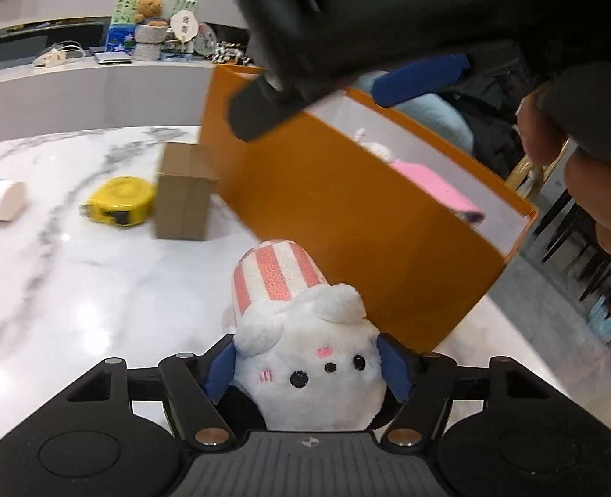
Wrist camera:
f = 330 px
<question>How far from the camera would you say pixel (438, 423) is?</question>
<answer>6.3 centimetres</answer>
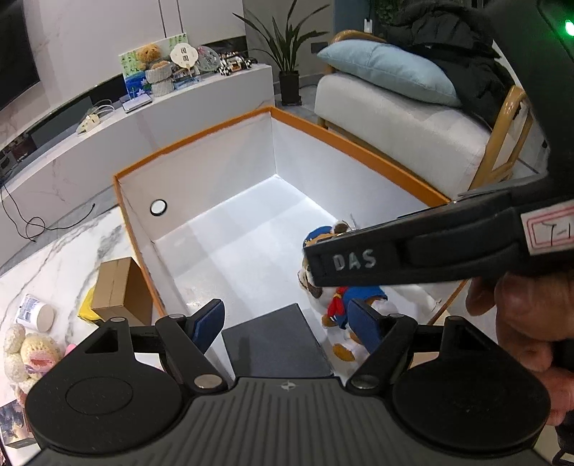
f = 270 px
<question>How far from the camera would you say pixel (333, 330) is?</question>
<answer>23.6 centimetres</answer>
